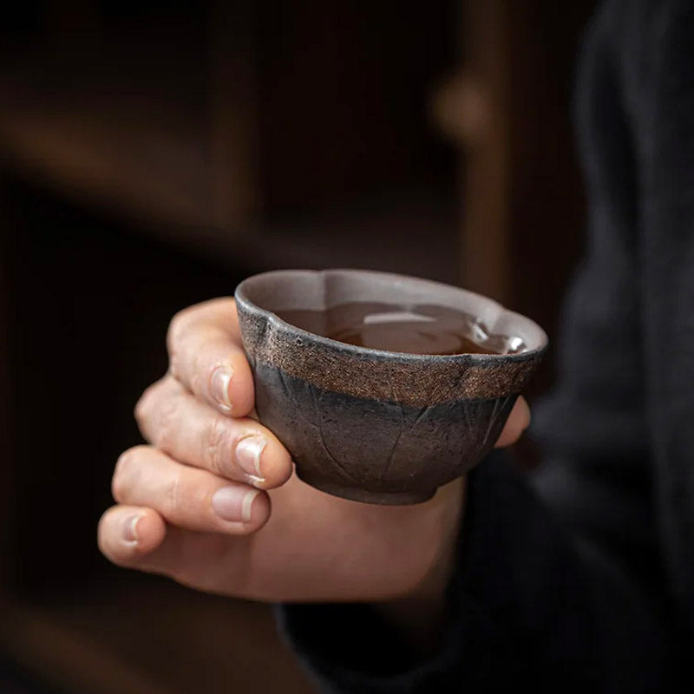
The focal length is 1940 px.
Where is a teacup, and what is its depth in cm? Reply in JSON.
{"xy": [378, 389], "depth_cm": 49.8}
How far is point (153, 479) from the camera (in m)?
0.581
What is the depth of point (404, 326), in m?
0.542
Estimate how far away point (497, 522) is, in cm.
65.3
